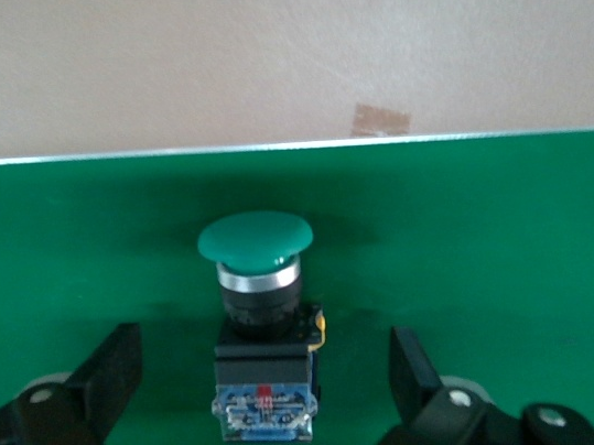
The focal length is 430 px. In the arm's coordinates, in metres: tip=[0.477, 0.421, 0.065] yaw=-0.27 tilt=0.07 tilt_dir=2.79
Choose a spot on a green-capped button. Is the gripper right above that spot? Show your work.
Green-capped button: pixel (259, 296)
Where the gripper would land: (268, 337)
Error right in the picture ≈ 0.000 m
Error up in the picture ≈ 0.025 m
Picture right, in the arm's axes = (cos(yaw), sin(yaw)) = (cos(-0.27), sin(-0.27)) = (0.964, -0.267)
Picture up, in the arm's axes = (-sin(yaw), cos(yaw)) = (0.267, 0.964)
Move = error right × picture right + error up × picture up = 0.000 × (0.964, -0.267) + 0.025 × (0.267, 0.964) = (0.007, 0.024) m
Goal = tip + move = (0.477, 0.421) + (0.007, 0.024) = (0.484, 0.445) m
Distance to move = √(0.007² + 0.024²) = 0.025 m
Lined up (within 0.02 m)? 0.025 ≥ 0.02, so no
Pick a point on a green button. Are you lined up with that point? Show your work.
Green button: pixel (257, 242)
Where the gripper would land: (268, 337)
Error right in the picture ≈ -0.001 m
Error up in the picture ≈ 0.041 m
Picture right, in the arm's axes = (cos(yaw), sin(yaw)) = (cos(-0.27), sin(-0.27)) = (0.964, -0.267)
Picture up, in the arm's axes = (-sin(yaw), cos(yaw)) = (0.267, 0.964)
Move = error right × picture right + error up × picture up = -0.001 × (0.964, -0.267) + 0.041 × (0.267, 0.964) = (0.010, 0.040) m
Goal = tip + move = (0.477, 0.421) + (0.010, 0.040) = (0.487, 0.461) m
Distance to move = √(0.010² + 0.040²) = 0.041 m
Lined up (within 0.02 m)? 0.041 ≥ 0.02, so no
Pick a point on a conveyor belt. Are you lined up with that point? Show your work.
Conveyor belt: pixel (493, 202)
Where the gripper would land: (268, 337)
Error right in the picture ≈ 0.082 m
Error up in the picture ≈ 0.052 m
Picture right, in the arm's axes = (cos(yaw), sin(yaw)) = (cos(-0.27), sin(-0.27)) = (0.964, -0.267)
Picture up, in the arm's axes = (-sin(yaw), cos(yaw)) = (0.267, 0.964)
Move = error right × picture right + error up × picture up = 0.082 × (0.964, -0.267) + 0.052 × (0.267, 0.964) = (0.093, 0.028) m
Goal = tip + move = (0.477, 0.421) + (0.093, 0.028) = (0.570, 0.449) m
Distance to move = √(0.093² + 0.028²) = 0.097 m
Lined up (within 0.02 m)? 0.097 ≥ 0.02, so no
